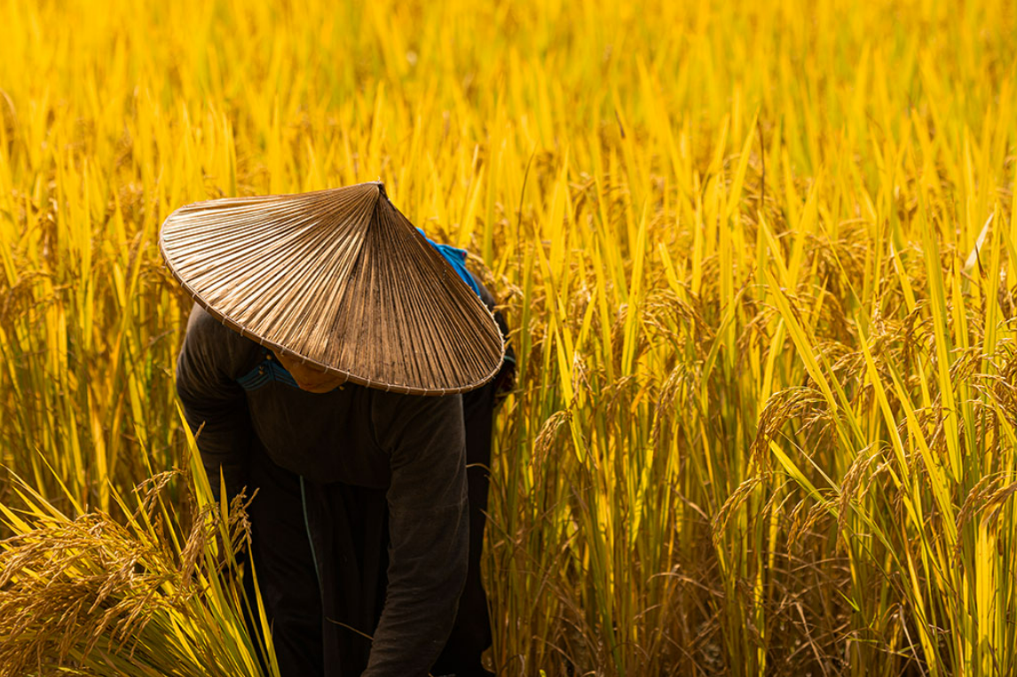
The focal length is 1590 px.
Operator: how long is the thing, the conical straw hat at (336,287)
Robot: 0.45 m.
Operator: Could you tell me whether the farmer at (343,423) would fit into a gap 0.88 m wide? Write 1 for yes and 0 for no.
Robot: 1
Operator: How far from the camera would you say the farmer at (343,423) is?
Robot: Maybe 2.21 m.
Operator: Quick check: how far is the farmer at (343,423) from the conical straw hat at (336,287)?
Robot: I'd say 0.31 m.
